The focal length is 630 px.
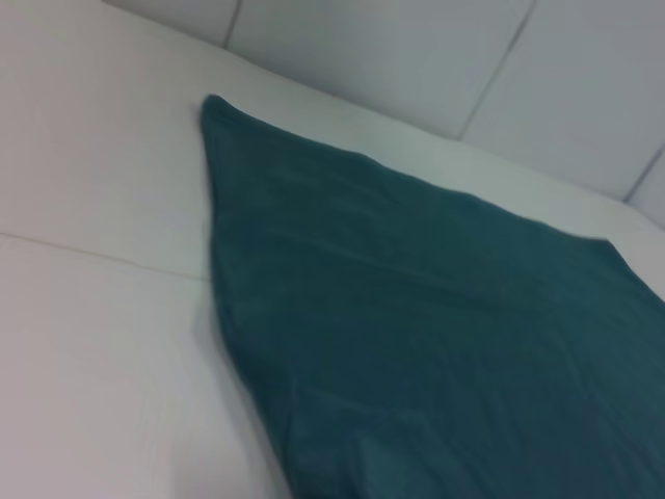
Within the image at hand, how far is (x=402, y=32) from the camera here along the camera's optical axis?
3.012 feet

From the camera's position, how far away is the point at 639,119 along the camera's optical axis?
3.571ft

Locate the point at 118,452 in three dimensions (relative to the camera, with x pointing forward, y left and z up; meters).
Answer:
(0.236, 0.076, -0.073)

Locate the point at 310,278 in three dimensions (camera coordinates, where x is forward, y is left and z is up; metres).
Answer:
(0.402, 0.010, -0.015)

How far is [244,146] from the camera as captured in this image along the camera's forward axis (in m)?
0.554

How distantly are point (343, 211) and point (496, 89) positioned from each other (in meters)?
0.579

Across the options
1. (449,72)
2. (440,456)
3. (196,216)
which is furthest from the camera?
(449,72)

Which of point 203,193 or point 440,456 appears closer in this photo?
point 440,456

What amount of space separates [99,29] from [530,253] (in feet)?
1.674

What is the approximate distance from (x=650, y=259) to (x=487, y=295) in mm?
476

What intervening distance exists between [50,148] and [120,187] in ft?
0.174

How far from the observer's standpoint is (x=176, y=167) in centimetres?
46.8

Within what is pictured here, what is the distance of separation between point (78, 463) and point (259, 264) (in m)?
0.185

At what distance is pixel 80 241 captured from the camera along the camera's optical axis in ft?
1.109

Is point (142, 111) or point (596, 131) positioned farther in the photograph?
point (596, 131)

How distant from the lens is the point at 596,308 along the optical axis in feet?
1.916

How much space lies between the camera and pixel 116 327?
29.2 cm

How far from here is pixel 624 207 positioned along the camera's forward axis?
3.712 feet

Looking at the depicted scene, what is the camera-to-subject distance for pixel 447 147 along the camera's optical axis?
0.936 meters

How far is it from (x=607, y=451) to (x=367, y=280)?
179 millimetres

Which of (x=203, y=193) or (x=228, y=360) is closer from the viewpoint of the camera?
(x=228, y=360)

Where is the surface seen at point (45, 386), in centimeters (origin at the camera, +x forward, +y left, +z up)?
(24.7, 10.8, -5.1)

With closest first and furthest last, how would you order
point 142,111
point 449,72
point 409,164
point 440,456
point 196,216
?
point 440,456
point 196,216
point 142,111
point 409,164
point 449,72
